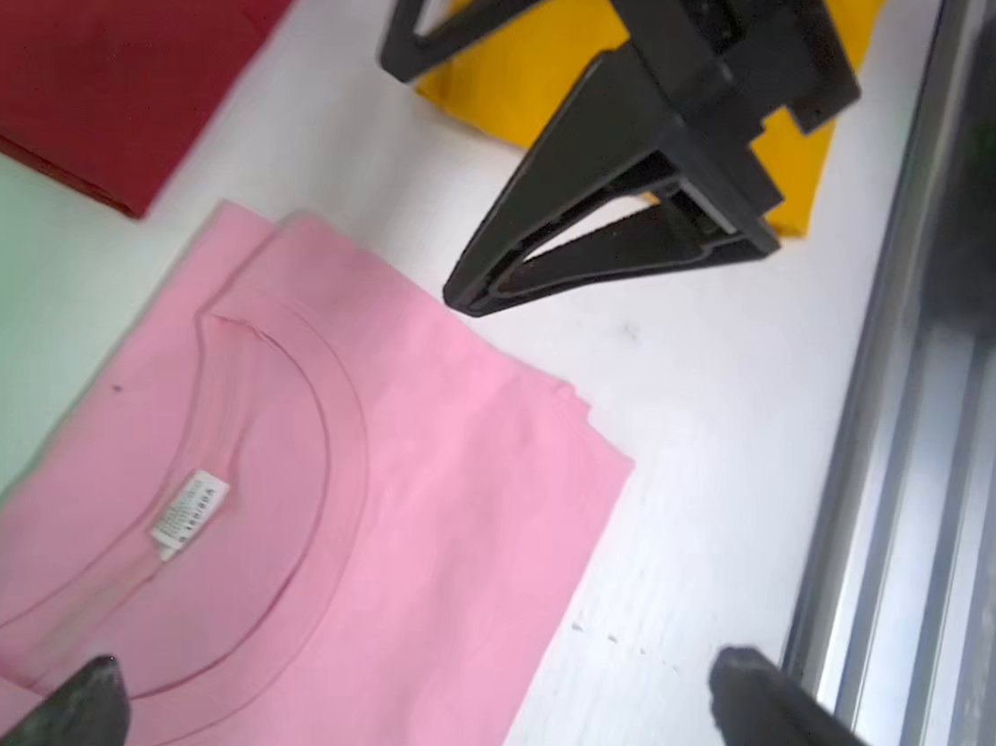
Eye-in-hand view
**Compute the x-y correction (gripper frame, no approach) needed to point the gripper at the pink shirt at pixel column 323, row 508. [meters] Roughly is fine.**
left 0.05 metres, then down 0.09 metres

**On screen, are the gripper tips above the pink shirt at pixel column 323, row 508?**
no

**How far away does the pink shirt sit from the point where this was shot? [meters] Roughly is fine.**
0.27 metres

